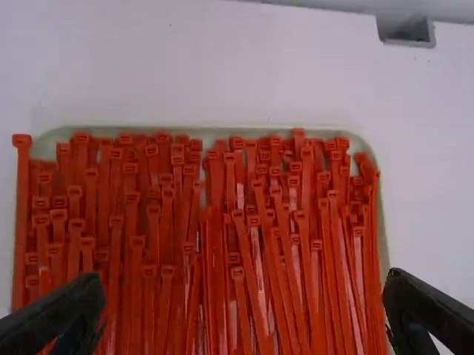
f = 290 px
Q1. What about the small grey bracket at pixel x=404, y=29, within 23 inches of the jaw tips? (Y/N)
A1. Y

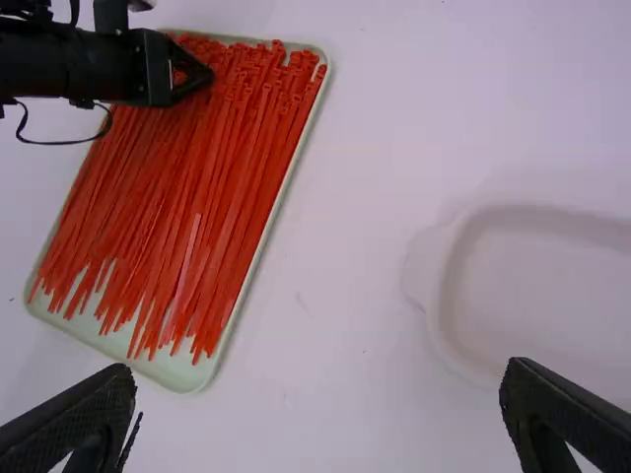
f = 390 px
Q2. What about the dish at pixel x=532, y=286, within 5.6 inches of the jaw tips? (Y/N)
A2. N

